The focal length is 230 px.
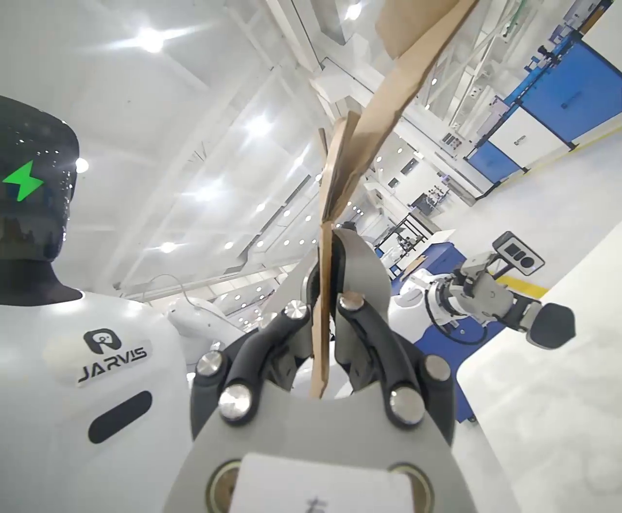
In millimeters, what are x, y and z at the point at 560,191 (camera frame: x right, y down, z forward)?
(2939, -646, 2750)

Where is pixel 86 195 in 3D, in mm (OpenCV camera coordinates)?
(-3072, -636, 2783)

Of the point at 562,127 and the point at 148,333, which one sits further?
the point at 562,127

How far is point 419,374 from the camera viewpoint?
7.0 centimetres

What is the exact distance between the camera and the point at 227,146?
3.95 meters

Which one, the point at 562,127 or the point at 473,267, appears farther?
the point at 562,127

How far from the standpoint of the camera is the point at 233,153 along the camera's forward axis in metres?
4.13

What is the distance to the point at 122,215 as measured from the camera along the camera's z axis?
327.8 cm

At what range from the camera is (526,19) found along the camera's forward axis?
11.122 ft

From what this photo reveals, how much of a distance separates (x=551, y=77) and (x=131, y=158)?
19.046 feet

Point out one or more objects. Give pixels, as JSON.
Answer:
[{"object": "carton", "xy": [340, 160]}]

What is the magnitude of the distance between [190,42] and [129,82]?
0.96 meters

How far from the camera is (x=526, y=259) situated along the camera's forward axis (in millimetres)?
348

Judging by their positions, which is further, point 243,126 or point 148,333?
point 243,126

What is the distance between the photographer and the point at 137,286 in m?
4.14

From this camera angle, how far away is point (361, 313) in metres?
0.08

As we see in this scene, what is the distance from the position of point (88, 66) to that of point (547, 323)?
3967 mm

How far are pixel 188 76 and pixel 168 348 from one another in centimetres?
394.0
